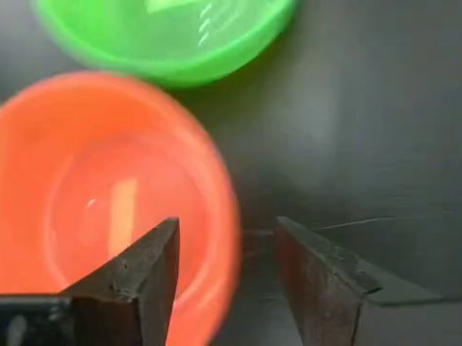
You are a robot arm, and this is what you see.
[request] Is the fingertip distance to the green bowl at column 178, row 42 shorter than 5 centimetres? Yes or no?
[reply] no
